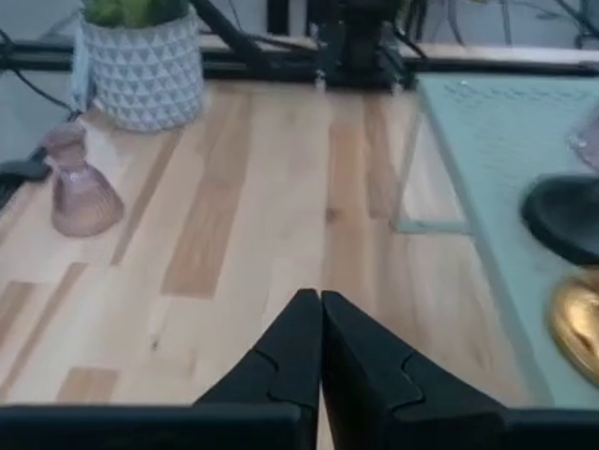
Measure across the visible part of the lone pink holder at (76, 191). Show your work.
True size ≈ 9.8 cm
Opposite edges: (47, 135), (98, 234)
Apparent size = √((98 - 47)² + (234 - 135)²) = 111 px
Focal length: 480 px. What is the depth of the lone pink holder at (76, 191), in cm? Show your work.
Depth = focal length · true size / apparent size = 480 · 9.8 / 111 = 42.4 cm
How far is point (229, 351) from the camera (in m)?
0.353
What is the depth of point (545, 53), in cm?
74.5
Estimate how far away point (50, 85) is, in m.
0.732
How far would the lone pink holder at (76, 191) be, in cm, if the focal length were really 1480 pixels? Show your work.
Depth = focal length · true size / apparent size = 1480 · 9.8 / 111 = 130.7 cm
